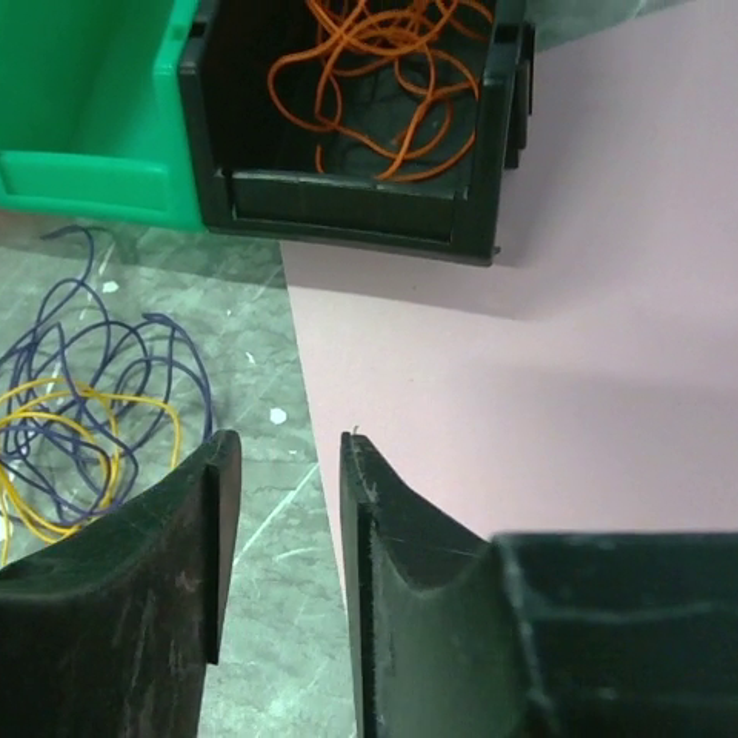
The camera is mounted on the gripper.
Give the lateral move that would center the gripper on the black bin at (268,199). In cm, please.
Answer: Left: 1.3 centimetres.
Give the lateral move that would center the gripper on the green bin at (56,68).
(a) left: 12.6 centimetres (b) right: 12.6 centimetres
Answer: (a) left: 12.6 centimetres
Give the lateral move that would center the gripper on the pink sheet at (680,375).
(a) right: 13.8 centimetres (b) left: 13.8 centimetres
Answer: (a) right: 13.8 centimetres
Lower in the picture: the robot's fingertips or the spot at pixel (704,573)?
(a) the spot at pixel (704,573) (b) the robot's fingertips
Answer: (a) the spot at pixel (704,573)
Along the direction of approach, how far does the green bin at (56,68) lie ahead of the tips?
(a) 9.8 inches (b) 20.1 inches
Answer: (a) 9.8 inches
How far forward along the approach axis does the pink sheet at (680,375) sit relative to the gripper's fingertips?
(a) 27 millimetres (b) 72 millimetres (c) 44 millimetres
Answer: (b) 72 millimetres
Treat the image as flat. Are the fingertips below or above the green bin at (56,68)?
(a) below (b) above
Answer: (a) below
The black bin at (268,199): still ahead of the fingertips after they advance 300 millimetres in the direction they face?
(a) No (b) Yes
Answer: (a) No
